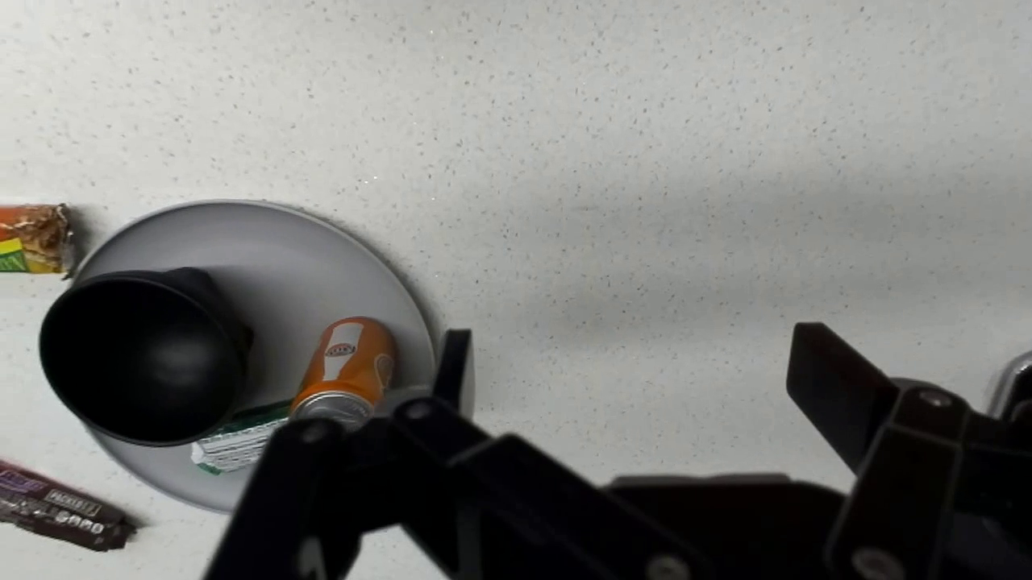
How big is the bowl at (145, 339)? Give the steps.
Real span ≈ 12.3 cm
Edge pixels: (42, 363), (247, 353)
Span in pixels = √((247 − 42)² + (363 − 353)²) = 205 px
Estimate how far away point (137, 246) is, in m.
0.40
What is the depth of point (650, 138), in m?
0.41
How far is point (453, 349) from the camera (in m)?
0.14
